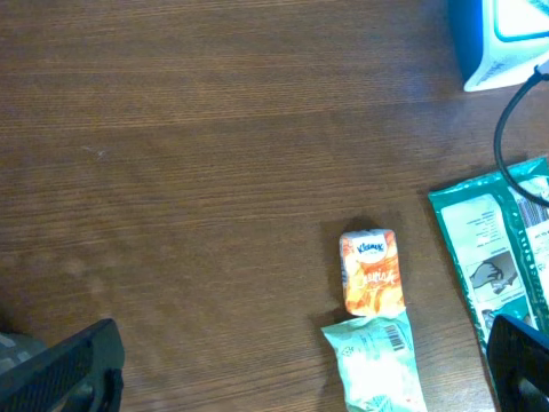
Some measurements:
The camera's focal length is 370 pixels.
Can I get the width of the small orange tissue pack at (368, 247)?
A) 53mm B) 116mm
A) 53mm

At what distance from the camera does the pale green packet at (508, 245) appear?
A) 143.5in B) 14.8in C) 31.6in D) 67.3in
B) 14.8in

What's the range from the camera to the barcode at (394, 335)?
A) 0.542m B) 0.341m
B) 0.341m

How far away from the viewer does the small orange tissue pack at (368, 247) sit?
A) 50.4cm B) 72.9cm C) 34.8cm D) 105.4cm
C) 34.8cm

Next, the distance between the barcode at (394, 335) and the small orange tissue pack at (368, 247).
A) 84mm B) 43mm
A) 84mm

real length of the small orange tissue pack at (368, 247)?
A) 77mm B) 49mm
A) 77mm

